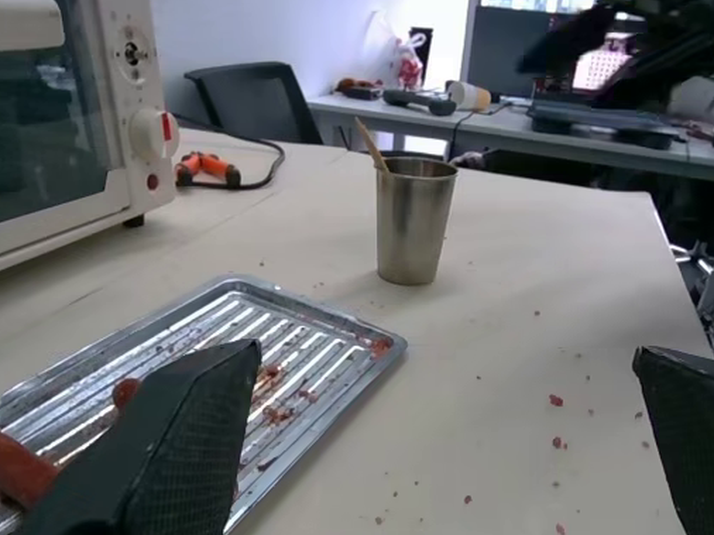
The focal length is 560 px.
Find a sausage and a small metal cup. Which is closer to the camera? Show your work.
Sausage: at (20, 475), depth ≈ 21.5 cm
Small metal cup: at (415, 192), depth ≈ 40.0 cm
Compare the depths: 21.5 < 40.0
Closer to the camera: sausage
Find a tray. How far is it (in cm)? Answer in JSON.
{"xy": [323, 355], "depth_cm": 32.5}
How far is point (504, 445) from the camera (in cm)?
27.4
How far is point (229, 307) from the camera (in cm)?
37.0
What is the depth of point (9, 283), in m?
0.392
